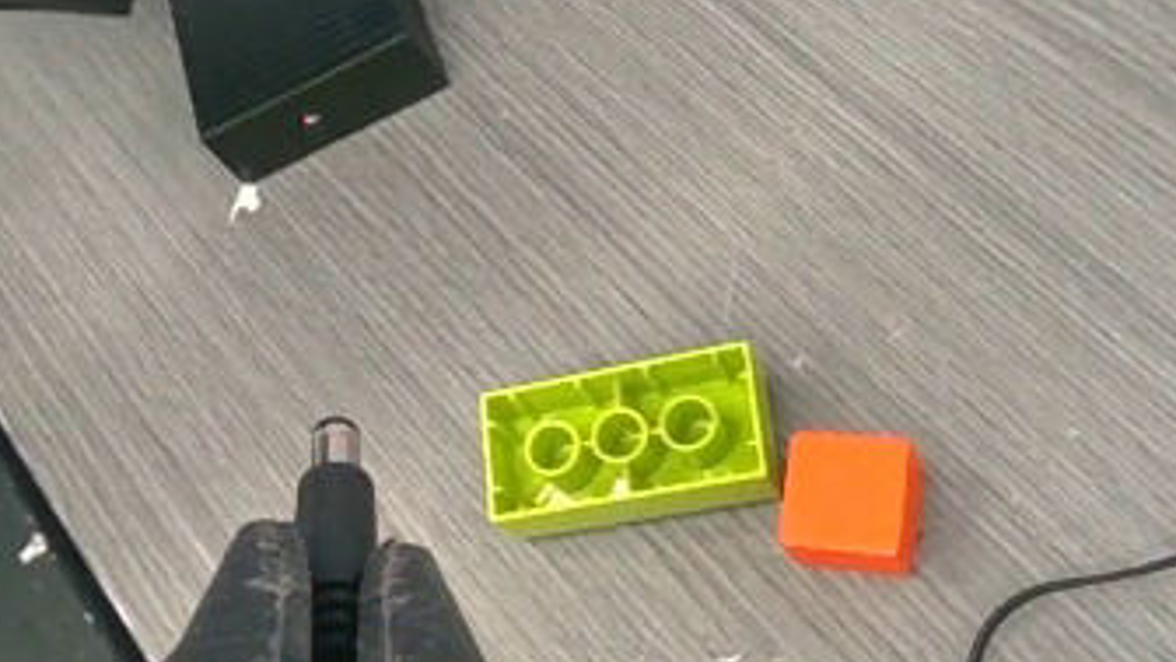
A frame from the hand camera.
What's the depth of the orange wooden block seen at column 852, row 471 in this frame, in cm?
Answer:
~31.5 cm
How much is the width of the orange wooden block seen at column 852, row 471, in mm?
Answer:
~27 mm
